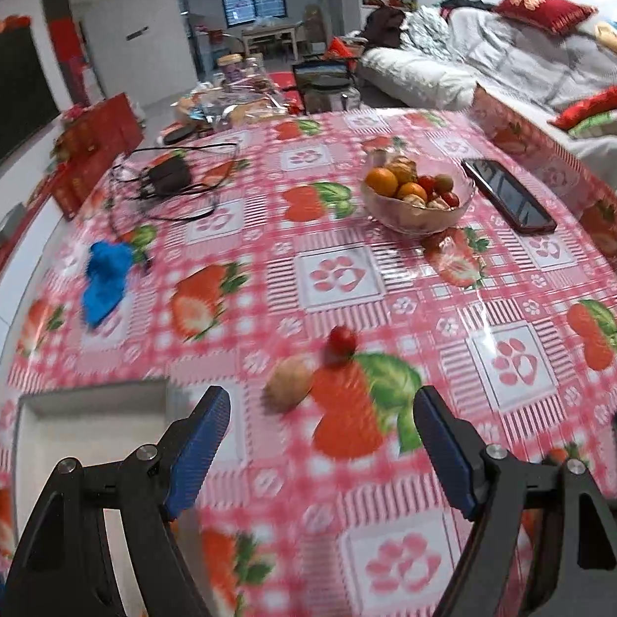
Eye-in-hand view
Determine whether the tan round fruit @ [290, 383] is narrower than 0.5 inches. no
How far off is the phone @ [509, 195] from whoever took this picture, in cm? 31.9 centimetres
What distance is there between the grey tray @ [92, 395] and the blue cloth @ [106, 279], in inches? 6.2 inches
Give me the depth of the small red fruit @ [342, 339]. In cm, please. 21.9 centimetres
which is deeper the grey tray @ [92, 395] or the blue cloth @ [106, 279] the blue cloth
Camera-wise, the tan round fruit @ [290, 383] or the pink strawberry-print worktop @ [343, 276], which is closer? the tan round fruit
